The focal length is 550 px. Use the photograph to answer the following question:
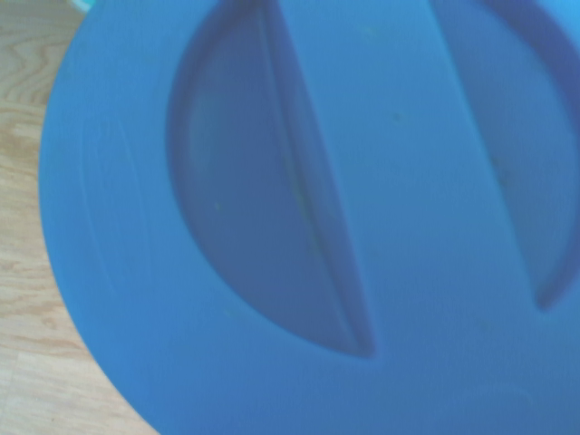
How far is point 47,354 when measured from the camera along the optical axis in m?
0.322

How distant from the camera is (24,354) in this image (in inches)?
12.73

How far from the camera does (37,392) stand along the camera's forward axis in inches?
12.42

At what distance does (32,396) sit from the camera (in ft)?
1.034
